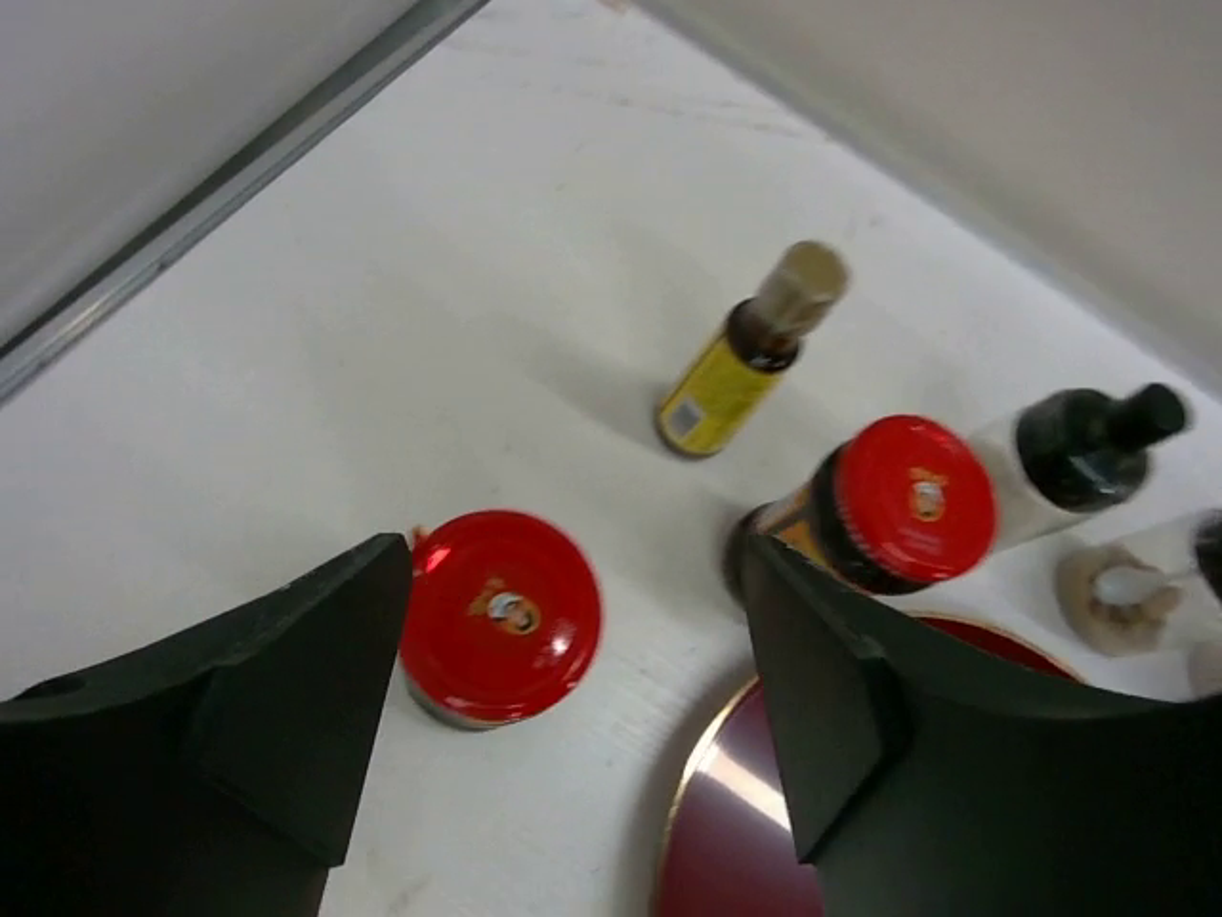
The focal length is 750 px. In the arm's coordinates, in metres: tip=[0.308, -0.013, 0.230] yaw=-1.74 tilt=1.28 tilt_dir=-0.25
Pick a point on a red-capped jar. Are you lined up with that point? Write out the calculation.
Red-capped jar: pixel (503, 625)
Going straight down, the gripper lands at: (510, 628)
Error right in the image: about -0.002 m
Error up in the image: about 0.001 m
Image right, in the arm's axes = (cos(yaw), sin(yaw)) = (cos(-1.74), sin(-1.74)) = (-0.168, -0.986)
Image up, in the arm's axes = (-sin(yaw), cos(yaw)) = (0.986, -0.168)
Move = error right * image right + error up * image up = -0.002 * (-0.168, -0.986) + 0.001 * (0.986, -0.168) = (0.001, 0.002) m
Target = tip + move = (0.308, -0.013) + (0.001, 0.002) = (0.309, -0.011) m
Length of the move = sqrt(0.001^2 + 0.002^2) = 0.002 m
Lined up (within 0.02 m)? 0.002 < 0.02, so yes
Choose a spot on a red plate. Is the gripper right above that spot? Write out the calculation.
Red plate: pixel (732, 864)
Going straight down, the gripper lands at: (510, 628)
Error right in the image: about 0.124 m
Error up in the image: about -0.081 m
Image right, in the arm's axes = (cos(yaw), sin(yaw)) = (cos(-1.74), sin(-1.74)) = (-0.168, -0.986)
Image up, in the arm's axes = (-sin(yaw), cos(yaw)) = (0.986, -0.168)
Move = error right * image right + error up * image up = 0.124 * (-0.168, -0.986) + (-0.081) * (0.986, -0.168) = (-0.101, -0.109) m
Target = tip + move = (0.308, -0.013) + (-0.101, -0.109) = (0.207, -0.122) m
Length of the move = sqrt((-0.101)^2 + (-0.109)^2) = 0.149 m
Lined up (within 0.02 m)? 0.149 >= 0.02, so no
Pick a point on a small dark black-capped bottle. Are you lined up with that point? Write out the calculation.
Small dark black-capped bottle: pixel (1066, 459)
Going straight down, the gripper lands at: (510, 628)
Error right in the image: about 0.252 m
Error up in the image: about 0.088 m
Image right, in the arm's axes = (cos(yaw), sin(yaw)) = (cos(-1.74), sin(-1.74)) = (-0.168, -0.986)
Image up, in the arm's axes = (-sin(yaw), cos(yaw)) = (0.986, -0.168)
Move = error right * image right + error up * image up = 0.252 * (-0.168, -0.986) + 0.088 * (0.986, -0.168) = (0.044, -0.263) m
Target = tip + move = (0.308, -0.013) + (0.044, -0.263) = (0.352, -0.276) m
Length of the move = sqrt(0.044^2 + (-0.263)^2) = 0.267 m
Lined up (within 0.02 m)? 0.267 >= 0.02, so no
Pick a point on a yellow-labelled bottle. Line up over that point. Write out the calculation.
Yellow-labelled bottle: pixel (749, 354)
Going straight down, the gripper lands at: (510, 628)
Error right in the image: about 0.102 m
Error up in the image: about 0.124 m
Image right, in the arm's axes = (cos(yaw), sin(yaw)) = (cos(-1.74), sin(-1.74)) = (-0.168, -0.986)
Image up, in the arm's axes = (-sin(yaw), cos(yaw)) = (0.986, -0.168)
Move = error right * image right + error up * image up = 0.102 * (-0.168, -0.986) + 0.124 * (0.986, -0.168) = (0.105, -0.121) m
Target = tip + move = (0.308, -0.013) + (0.105, -0.121) = (0.413, -0.134) m
Length of the move = sqrt(0.105^2 + (-0.121)^2) = 0.160 m
Lined up to begin with (within 0.02 m)? 0.160 >= 0.02, so no
